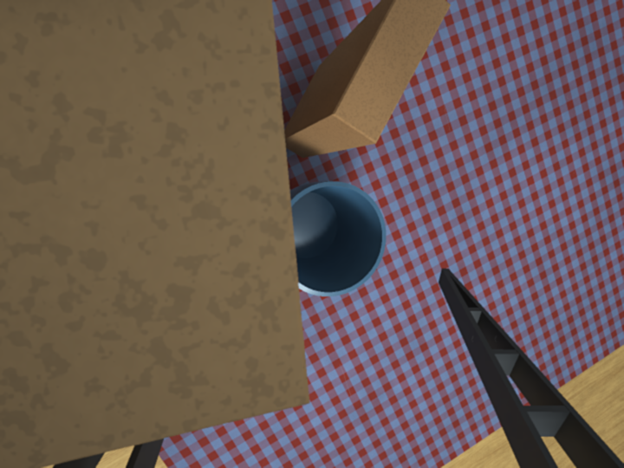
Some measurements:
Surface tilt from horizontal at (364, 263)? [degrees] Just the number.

89

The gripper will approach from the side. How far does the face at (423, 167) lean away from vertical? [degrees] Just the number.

90

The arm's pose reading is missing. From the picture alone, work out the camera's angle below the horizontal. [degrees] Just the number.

73

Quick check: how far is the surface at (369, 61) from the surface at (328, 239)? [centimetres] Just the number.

18

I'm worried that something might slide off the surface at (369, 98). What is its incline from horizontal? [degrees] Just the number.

0

